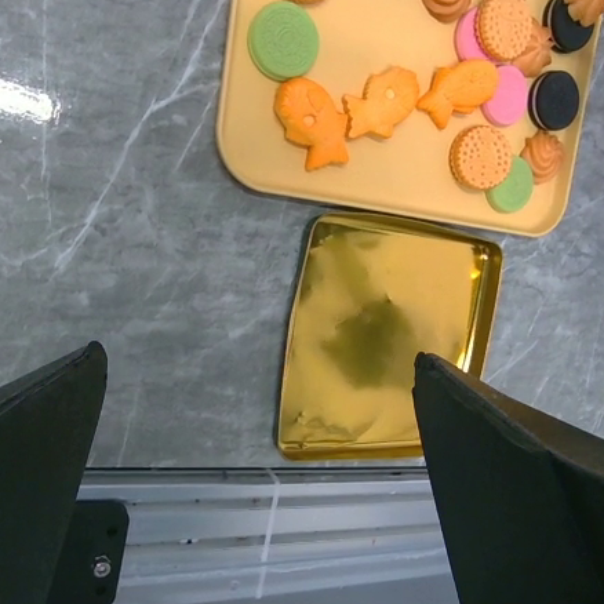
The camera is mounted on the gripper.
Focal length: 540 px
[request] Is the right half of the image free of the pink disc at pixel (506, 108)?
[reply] no
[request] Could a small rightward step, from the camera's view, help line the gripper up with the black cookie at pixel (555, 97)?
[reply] yes
